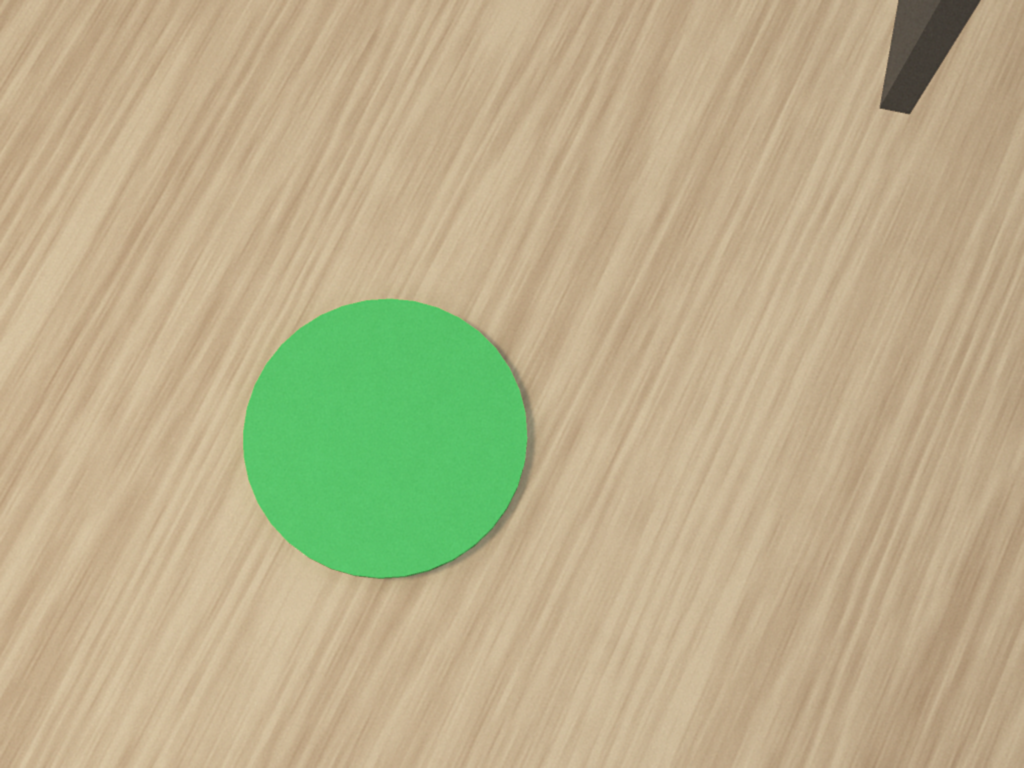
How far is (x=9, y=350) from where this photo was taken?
46.0cm

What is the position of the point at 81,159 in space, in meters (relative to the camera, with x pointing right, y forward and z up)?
(-0.140, 0.475, 0.073)

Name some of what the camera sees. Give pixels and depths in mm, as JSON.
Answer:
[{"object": "coaster", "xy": [385, 438], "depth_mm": 448}]

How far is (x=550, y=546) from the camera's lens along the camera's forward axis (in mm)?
444

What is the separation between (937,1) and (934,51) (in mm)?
20

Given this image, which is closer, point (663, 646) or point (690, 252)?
point (663, 646)

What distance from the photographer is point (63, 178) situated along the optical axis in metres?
0.473

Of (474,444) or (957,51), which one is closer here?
(474,444)

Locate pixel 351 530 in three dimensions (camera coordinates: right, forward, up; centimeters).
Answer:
(-4.9, 44.2, -4.4)

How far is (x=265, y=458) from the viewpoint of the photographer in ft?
1.467

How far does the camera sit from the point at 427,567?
0.439m

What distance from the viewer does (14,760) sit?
0.430 m

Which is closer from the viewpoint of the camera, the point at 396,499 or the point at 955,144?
the point at 396,499

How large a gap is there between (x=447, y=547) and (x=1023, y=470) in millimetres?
179

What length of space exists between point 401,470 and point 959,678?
178mm

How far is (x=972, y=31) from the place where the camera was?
1.587 feet

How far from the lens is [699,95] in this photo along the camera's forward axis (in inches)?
18.85

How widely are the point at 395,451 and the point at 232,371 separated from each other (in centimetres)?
5.9
